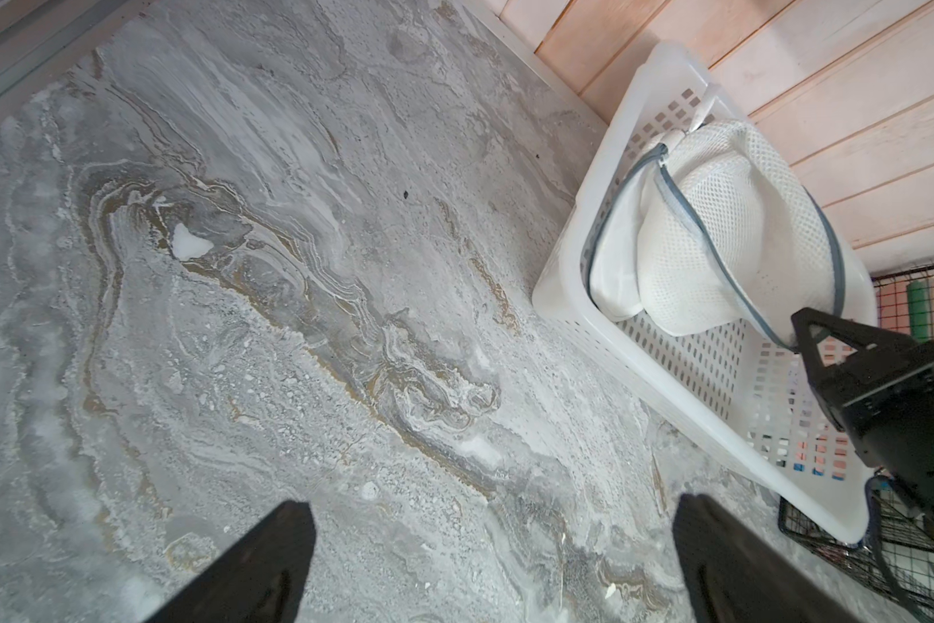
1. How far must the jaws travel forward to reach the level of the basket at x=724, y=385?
25.9 cm
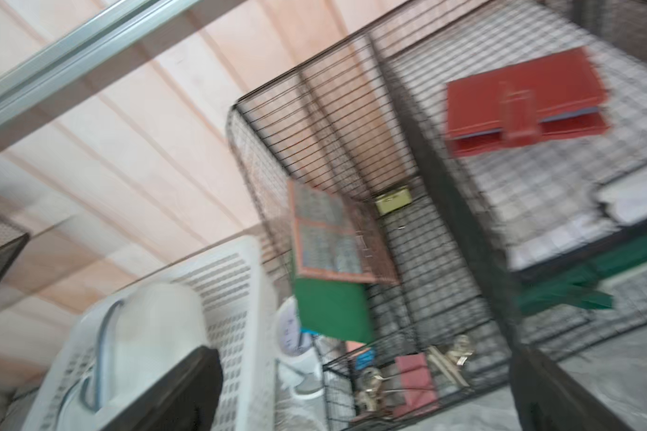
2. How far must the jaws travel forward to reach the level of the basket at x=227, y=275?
30.8 cm
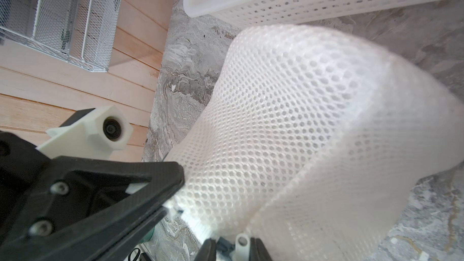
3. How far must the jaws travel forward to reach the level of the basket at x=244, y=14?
22.3 cm
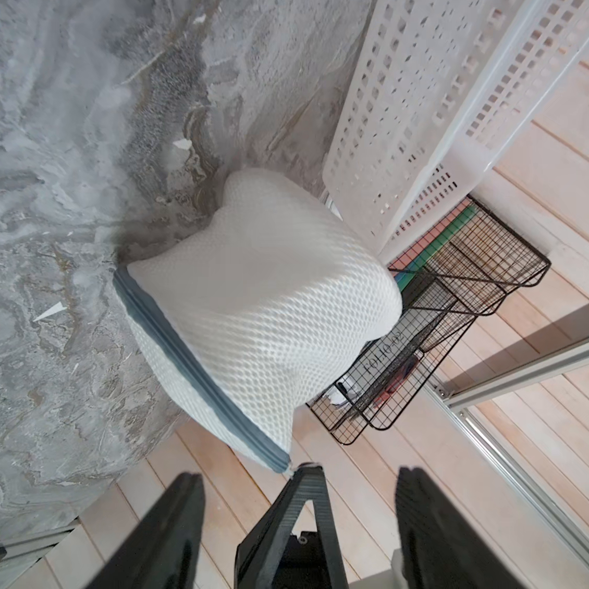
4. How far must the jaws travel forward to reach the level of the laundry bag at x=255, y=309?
8.2 cm
